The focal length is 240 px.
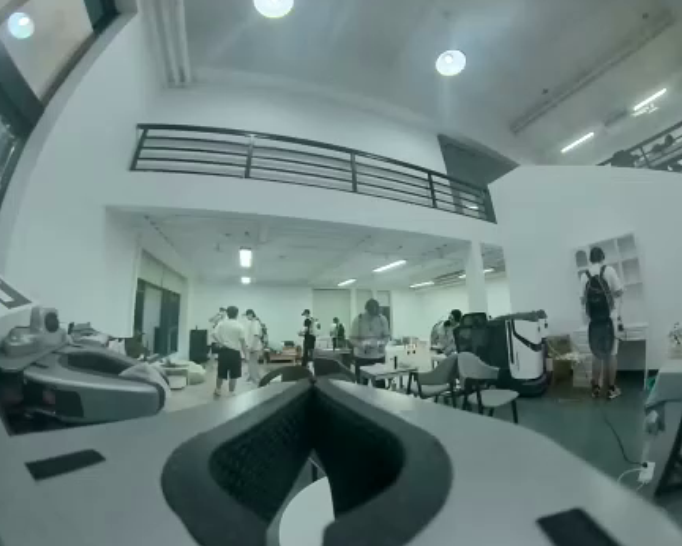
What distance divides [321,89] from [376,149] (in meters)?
1.60

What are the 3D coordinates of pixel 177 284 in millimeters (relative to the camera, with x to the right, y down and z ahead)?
(-4247, 365, 5362)

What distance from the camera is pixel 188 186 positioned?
253.5 centimetres

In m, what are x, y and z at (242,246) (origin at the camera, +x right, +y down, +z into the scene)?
(-1.886, -0.491, 4.281)

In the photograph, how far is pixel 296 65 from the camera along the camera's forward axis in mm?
3475

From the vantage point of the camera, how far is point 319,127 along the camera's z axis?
3807 mm

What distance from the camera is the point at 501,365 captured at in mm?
3070

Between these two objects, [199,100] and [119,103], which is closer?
[119,103]

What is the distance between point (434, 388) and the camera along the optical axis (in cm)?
230.9

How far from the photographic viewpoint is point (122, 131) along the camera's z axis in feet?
6.80

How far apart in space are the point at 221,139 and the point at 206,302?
4453 mm

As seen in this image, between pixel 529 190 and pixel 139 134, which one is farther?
pixel 529 190

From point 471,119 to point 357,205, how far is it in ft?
16.14

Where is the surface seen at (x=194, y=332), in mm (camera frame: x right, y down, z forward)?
(-3815, 1630, 5523)

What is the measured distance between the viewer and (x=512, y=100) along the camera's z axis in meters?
4.78

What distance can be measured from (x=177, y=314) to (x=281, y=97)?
5.74 meters

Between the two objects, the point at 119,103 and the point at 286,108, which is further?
the point at 286,108

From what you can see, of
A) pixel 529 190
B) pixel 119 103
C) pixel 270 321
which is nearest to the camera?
pixel 119 103

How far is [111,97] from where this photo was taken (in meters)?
1.61

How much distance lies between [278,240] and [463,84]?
560.4cm

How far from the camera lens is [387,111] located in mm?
4472

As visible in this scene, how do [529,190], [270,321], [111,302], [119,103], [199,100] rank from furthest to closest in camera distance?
[270,321], [529,190], [199,100], [111,302], [119,103]

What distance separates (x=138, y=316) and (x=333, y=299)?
508.0 cm
